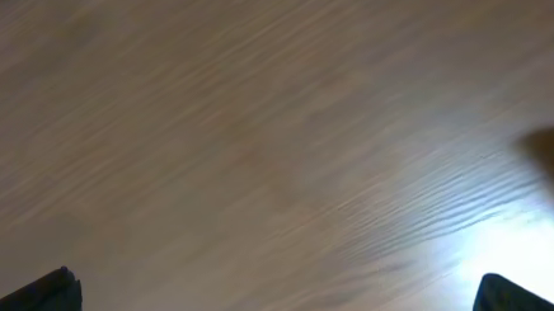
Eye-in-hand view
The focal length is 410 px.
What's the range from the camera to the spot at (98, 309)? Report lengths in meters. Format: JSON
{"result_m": 0.314}

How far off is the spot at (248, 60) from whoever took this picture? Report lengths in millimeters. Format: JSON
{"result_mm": 282}

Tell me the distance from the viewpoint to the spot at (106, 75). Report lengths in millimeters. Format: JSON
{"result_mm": 285}

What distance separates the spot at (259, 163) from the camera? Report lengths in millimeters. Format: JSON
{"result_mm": 294}

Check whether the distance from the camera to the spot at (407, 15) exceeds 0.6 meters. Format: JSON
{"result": false}

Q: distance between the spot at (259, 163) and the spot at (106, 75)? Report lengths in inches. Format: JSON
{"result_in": 4.9}

